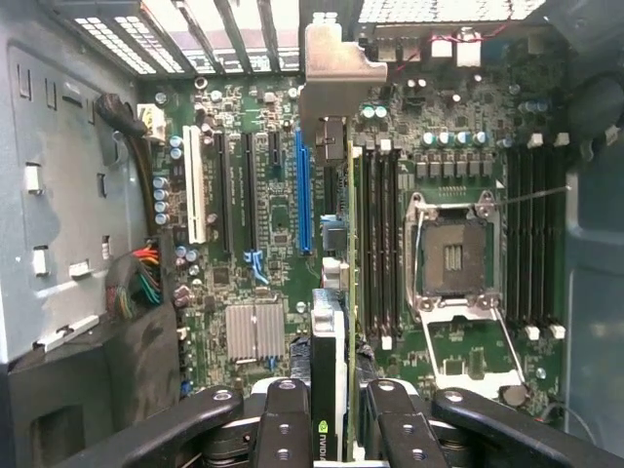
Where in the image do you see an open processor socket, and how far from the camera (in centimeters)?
(453, 257), 30.2 centimeters

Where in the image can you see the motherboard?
[264,215]

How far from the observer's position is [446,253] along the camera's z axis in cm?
30.1

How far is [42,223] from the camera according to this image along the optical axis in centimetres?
18.0

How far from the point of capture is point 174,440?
8.2 centimetres

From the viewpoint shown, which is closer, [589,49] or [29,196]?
[29,196]

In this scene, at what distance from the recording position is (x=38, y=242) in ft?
0.579

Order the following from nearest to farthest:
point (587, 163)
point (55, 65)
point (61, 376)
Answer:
point (61, 376)
point (55, 65)
point (587, 163)

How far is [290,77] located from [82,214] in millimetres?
174

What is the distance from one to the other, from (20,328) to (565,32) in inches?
13.57

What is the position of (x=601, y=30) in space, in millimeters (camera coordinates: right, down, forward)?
(173, -124, 226)

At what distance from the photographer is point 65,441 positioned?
0.173m

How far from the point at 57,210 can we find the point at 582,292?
1.155ft

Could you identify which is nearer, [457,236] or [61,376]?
[61,376]

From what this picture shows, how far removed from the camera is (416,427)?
85 millimetres

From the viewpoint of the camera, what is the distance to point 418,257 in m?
0.301

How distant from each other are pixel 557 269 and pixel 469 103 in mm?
149

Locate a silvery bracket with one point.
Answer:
(336, 68)

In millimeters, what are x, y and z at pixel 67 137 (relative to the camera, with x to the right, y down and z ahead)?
(-129, -54, 202)

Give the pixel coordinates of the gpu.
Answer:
(336, 323)

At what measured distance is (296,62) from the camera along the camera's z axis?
268 millimetres
